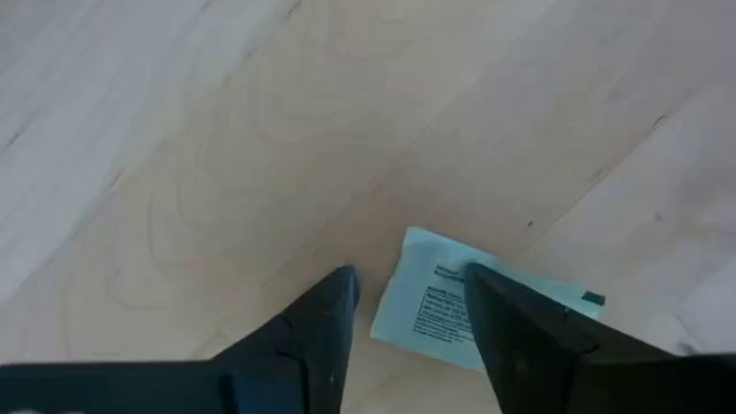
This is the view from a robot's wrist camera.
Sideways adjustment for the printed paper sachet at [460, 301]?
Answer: My estimate is 15mm right.
